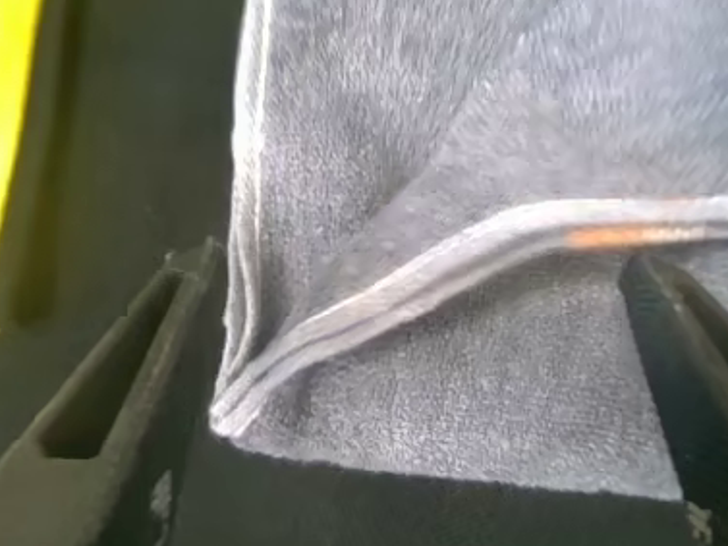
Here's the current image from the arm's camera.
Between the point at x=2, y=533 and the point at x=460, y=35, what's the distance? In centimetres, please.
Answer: ~15.1 centimetres.
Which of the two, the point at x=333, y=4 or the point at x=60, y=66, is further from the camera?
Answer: The point at x=60, y=66.
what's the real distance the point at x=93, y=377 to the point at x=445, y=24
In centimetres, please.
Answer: ~12.7 centimetres.
